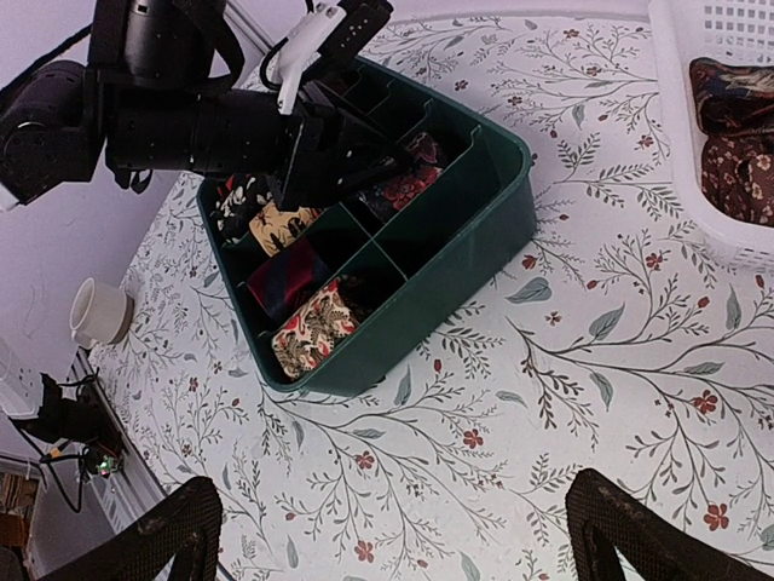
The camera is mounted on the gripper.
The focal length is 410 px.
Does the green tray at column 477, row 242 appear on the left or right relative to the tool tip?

Right

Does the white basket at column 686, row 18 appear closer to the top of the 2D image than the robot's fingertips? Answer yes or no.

Yes

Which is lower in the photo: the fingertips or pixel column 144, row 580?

Pixel column 144, row 580

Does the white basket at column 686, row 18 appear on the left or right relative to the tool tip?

Right

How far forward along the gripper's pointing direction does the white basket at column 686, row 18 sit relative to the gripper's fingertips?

9.3 in

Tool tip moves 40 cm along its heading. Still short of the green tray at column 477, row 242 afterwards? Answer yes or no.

No

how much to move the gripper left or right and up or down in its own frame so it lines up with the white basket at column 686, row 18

Right 9.7 in; up 7.5 in

